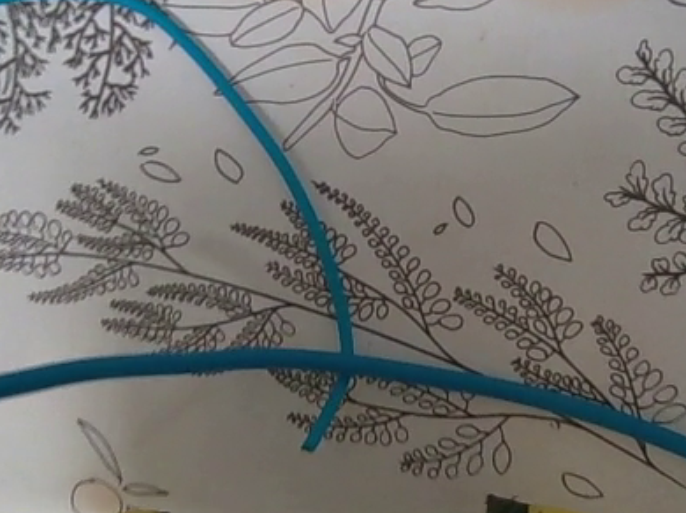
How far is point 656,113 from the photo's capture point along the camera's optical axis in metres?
0.10

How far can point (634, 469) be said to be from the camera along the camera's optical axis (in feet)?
0.33

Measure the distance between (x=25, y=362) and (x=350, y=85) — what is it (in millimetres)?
66

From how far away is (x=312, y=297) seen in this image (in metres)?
0.10

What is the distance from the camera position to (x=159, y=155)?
0.10m

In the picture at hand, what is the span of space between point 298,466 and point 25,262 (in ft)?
0.17

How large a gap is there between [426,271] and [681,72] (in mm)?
44

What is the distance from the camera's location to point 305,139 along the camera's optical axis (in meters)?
0.10

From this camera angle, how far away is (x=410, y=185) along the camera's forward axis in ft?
0.32

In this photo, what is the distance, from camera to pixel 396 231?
0.327 feet

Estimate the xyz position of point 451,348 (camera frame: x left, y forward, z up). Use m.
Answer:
(-0.016, 0.101, -0.014)

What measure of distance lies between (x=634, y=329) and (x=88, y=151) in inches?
3.29

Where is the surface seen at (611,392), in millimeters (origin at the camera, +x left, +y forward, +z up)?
(-39, 100, -20)

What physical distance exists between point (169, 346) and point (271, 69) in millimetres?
44

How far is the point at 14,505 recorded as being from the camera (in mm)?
109

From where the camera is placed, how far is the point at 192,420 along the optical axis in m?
0.10

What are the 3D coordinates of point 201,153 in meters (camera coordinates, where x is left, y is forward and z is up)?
(0.021, 0.101, 0.015)
